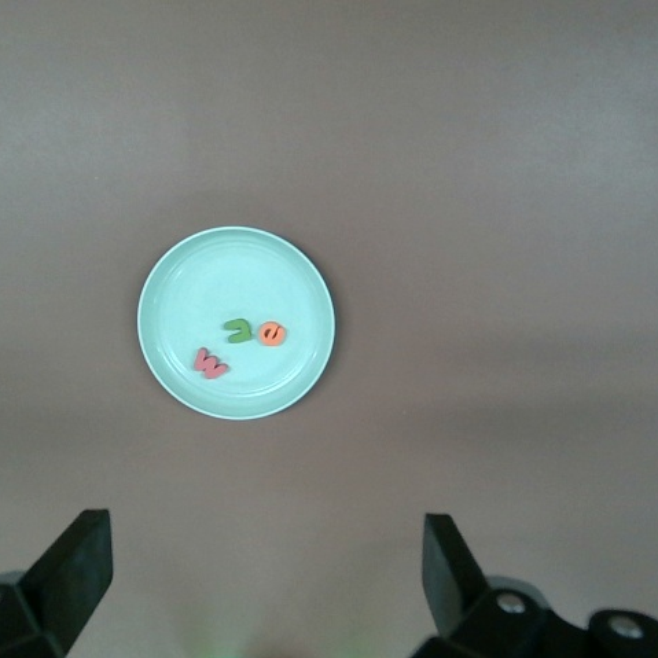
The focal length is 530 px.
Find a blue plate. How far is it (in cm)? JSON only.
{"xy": [225, 274], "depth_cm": 54.1}
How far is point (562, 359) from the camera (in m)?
0.562
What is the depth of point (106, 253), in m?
0.545
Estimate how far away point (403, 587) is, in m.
0.622
